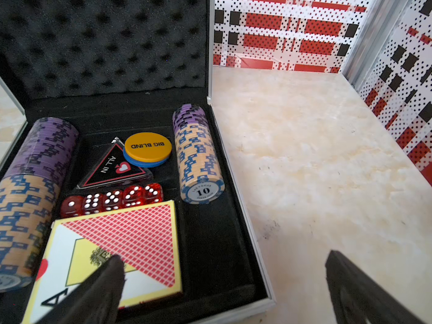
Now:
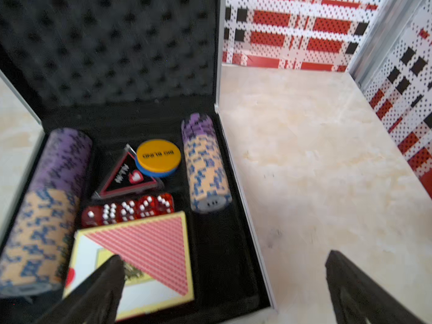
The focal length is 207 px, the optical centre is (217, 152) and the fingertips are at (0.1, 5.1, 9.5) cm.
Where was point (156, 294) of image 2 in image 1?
[139, 286]
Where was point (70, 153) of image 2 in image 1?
[53, 140]
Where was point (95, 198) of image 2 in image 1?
[77, 188]
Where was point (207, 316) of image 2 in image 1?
[196, 308]
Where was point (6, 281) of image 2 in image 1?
out of view
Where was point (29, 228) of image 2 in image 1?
out of view
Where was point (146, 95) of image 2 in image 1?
[137, 86]
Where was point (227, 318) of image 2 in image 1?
[219, 310]
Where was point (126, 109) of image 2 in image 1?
[114, 100]
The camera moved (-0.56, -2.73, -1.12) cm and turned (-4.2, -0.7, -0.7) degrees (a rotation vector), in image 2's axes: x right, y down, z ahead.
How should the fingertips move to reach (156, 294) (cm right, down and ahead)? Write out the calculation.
Same point in image 1: (139, 286)
Lens distortion: small
Without the rotation = (139, 286) rotated by (4.2, 0.7, 0.7) degrees = (144, 264)
Shift in y = 264 − 294 = -30 px
Pixels from centre = 264 − 152 = 112 px
Depth = (focal length × move down − pixels from centre × move ahead) ÷ shift = (207 × (-2.73) − 112 × (-1.12)) ÷ (-30) = (-565.11 − (-125.44)) ÷ (-30) = -439.67 ÷ (-30) = 14.7 cm
Right of the camera ≈ -4.4 cm
Down from the camera ≈ 9.5 cm
From the fingertips = (right, down, depth) − fingertips = (-4.4, 9.5, 14.7) − (0.1, 5.1, 9.5) = (-4.5, 4.4, 5.2) cm
Between the fingers? no
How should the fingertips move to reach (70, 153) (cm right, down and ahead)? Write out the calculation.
Same point in image 1: (53, 140)
Lens distortion: small
Without the rotation = (53, 140) rotated by (4.2, 0.7, 0.7) degrees = (56, 123)
Shift in y = 123 − 153 = -30 px
Pixels from centre = 123 − 152 = -29 px
Depth = (focal length × move down − pixels from centre × move ahead) ÷ shift = (207 × (-2.73) − (-29) × (-1.12)) ÷ (-30) = (-565.11 − 32.48) ÷ (-30) = -597.59 ÷ (-30) = 19.9 cm
Right of the camera = (x − centre x) × depth ÷ focal length = (70 − 217) × 19.9 ÷ 207 = -14.1 cm
Down from the camera = (y − centre y) × depth ÷ focal length = (153 − 152) × 19.9 ÷ 207 = 0.1 cm
From the fingertips = (right, down, depth) − fingertips = (-14.1, 0.1, 19.9) − (0.1, 5.1, 9.5) = (-14.2, -5.0, 10.4) cm
Between the fingers? no
